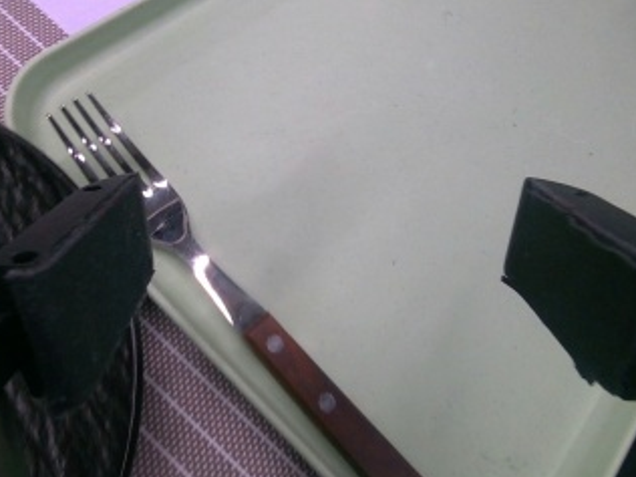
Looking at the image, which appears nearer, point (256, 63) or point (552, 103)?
point (256, 63)

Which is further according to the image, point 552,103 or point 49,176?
point 552,103

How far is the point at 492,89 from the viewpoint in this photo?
229mm

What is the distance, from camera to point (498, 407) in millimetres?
173

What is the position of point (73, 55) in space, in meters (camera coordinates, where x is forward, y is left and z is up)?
(0.176, 0.101, 0.076)

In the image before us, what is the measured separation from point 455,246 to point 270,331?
0.295 feet

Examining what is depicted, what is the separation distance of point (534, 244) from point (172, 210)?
131mm

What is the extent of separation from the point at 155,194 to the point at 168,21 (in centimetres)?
8.8

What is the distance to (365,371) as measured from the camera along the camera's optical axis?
166 millimetres

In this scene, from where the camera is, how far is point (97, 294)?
7.7cm

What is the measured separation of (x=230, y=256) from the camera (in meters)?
0.170

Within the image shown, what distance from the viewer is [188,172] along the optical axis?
0.585ft

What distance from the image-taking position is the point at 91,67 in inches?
7.18

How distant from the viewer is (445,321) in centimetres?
18.0

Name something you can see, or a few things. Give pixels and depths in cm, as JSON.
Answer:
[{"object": "fork", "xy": [206, 272], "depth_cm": 16.5}]

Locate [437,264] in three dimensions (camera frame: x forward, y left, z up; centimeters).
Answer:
(18.8, -5.1, -1.1)

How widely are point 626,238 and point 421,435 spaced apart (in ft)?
0.382

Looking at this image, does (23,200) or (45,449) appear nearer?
(45,449)
